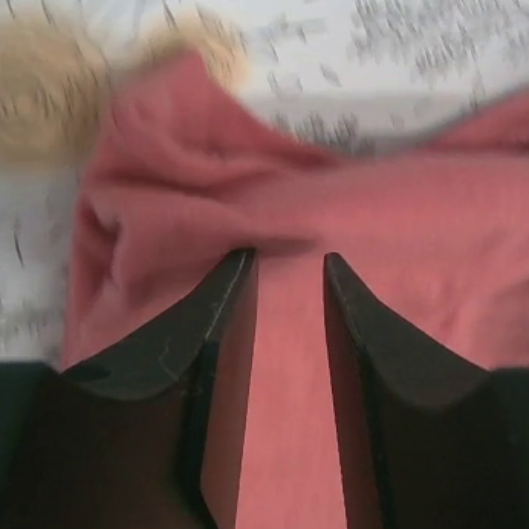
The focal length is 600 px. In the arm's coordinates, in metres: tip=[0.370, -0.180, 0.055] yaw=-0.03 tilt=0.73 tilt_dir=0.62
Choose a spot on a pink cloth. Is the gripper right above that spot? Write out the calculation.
Pink cloth: at (471, 230)
Spot straight below the gripper: (272, 253)
Gap right in the picture ~ 0.068 m
Gap up in the picture ~ -0.012 m, after correcting for the viewing angle (in raw pixels, the point is above the landing spot)
Picture right, in the arm's axes = (cos(yaw), sin(yaw)) = (cos(-0.03), sin(-0.03)) = (1.000, -0.030)
Picture up, in the arm's axes = (-sin(yaw), cos(yaw)) = (0.030, 1.000)
Move = gap right * picture right + gap up * picture up = 0.068 * (1.000, -0.030) + (-0.012) * (0.030, 1.000) = (0.068, -0.014) m
New position = tip + move = (0.370, -0.180) + (0.068, -0.014) = (0.438, -0.194) m
Length of the move = sqrt(0.068**2 + (-0.014)**2) = 0.069 m
Lined up (within 0.02 m)? 0.069 >= 0.02, so no
